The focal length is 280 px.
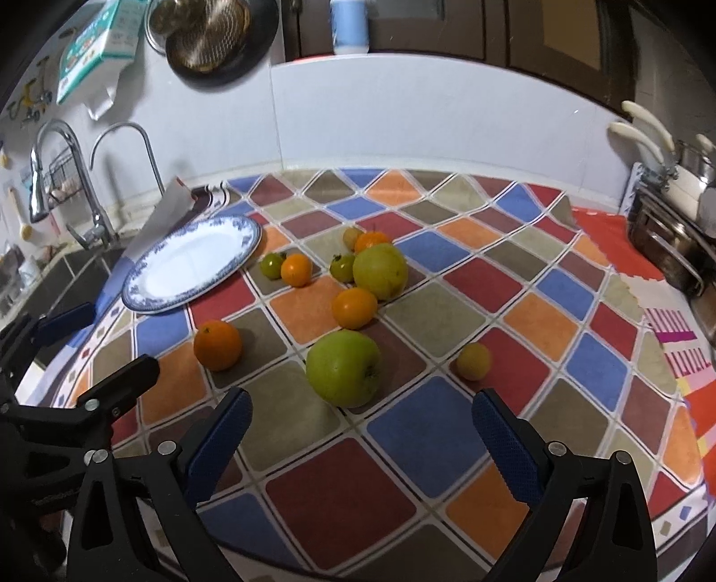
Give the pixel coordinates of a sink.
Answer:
[67, 273]

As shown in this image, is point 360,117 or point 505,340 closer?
point 505,340

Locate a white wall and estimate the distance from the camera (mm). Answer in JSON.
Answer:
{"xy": [403, 117], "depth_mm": 371}

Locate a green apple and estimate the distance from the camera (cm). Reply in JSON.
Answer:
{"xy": [343, 368], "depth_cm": 15.6}

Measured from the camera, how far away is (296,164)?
44.6 centimetres

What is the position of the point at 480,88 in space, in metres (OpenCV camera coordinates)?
(0.193, -0.356, 0.311)

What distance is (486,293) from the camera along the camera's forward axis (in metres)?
0.26

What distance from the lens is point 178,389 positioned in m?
0.19

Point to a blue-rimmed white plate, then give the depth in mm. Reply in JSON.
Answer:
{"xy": [148, 302], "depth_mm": 253}

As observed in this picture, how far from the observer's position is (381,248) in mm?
232

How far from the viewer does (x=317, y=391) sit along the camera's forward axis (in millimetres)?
165

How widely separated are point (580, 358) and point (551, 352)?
3.4cm

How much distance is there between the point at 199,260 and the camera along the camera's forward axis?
1.054 feet

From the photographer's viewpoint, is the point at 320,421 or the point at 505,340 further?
the point at 505,340

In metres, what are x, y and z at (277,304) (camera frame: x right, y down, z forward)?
(-0.081, -0.004, 0.257)

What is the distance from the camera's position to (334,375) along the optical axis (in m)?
0.16

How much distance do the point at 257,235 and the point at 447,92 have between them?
0.37 m

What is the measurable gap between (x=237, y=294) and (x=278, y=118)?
33.5 centimetres

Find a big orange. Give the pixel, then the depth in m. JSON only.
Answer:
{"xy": [217, 345], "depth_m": 0.188}

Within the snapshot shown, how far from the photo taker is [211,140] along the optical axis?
406mm

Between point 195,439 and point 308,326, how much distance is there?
0.555 ft

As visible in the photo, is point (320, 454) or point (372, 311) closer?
point (320, 454)

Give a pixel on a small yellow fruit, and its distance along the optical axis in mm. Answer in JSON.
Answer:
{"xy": [473, 361], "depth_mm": 181}
